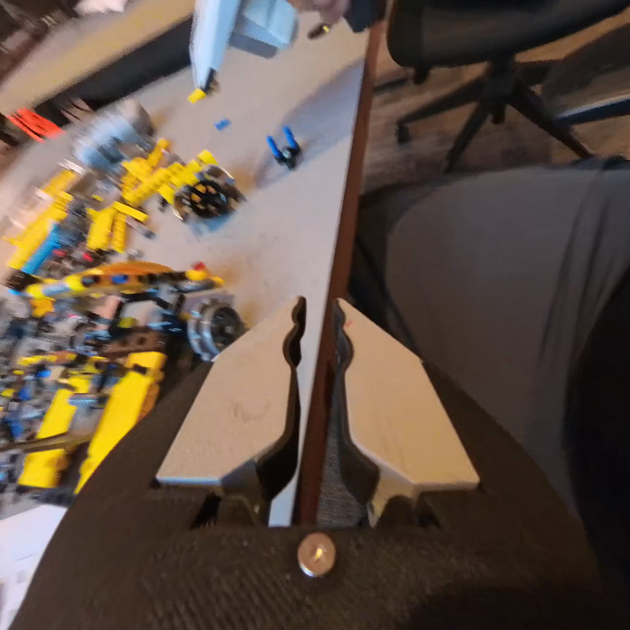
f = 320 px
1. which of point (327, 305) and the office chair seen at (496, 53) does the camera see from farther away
the office chair seen at (496, 53)
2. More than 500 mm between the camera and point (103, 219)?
no
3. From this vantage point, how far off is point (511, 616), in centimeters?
approximately 4.1 cm
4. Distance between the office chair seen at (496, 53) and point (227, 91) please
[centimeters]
approximately 64.1 cm
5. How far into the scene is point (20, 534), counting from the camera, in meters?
approximately 0.202 m
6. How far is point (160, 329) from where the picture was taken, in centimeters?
approximately 19.4 cm
